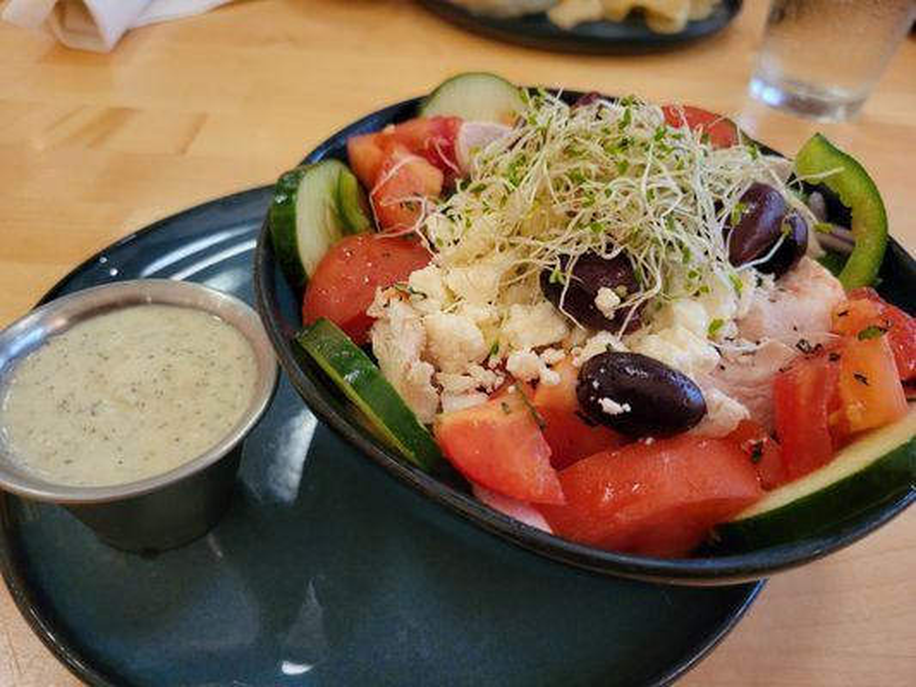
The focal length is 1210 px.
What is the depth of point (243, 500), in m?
0.289
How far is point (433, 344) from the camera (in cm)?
27.7
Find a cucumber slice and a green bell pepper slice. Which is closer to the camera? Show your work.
Cucumber slice: pixel (370, 392), depth ≈ 25.7 cm
Green bell pepper slice: pixel (854, 201), depth ≈ 31.4 cm
Comparison: 25.7 < 31.4
Closer: cucumber slice
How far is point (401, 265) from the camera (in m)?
0.299
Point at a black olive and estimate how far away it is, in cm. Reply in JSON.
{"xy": [640, 395], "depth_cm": 24.9}
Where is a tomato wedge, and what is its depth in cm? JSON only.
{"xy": [653, 495], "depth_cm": 24.9}
